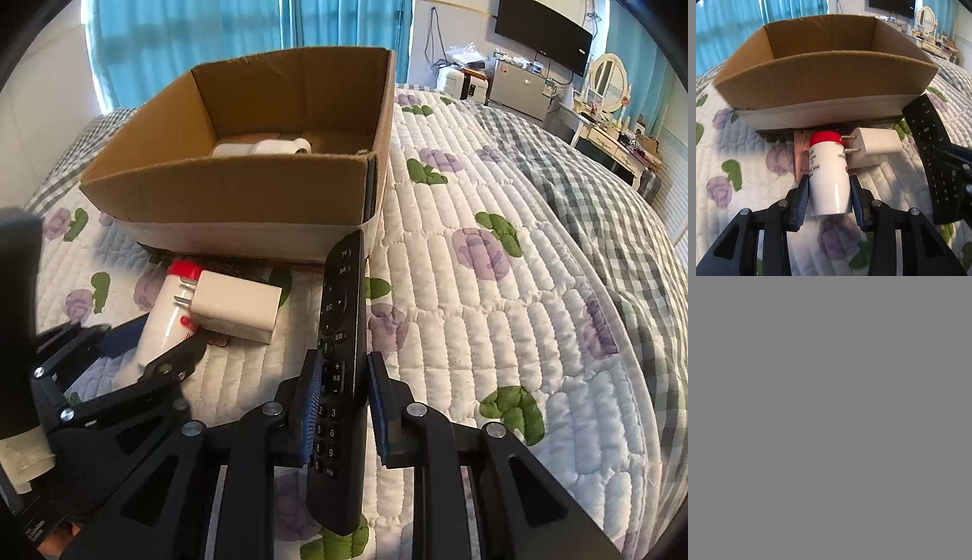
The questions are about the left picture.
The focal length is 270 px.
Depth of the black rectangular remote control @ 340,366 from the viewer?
Roughly 11.2 centimetres
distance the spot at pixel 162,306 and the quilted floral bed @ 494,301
Roughly 21.7 centimetres
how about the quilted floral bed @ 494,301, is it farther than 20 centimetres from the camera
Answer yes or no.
No
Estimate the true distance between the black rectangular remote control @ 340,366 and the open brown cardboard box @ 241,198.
Roughly 9.4 centimetres
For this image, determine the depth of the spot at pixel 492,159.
Roughly 23.5 centimetres
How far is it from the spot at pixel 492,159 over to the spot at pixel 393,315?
Roughly 21.8 centimetres
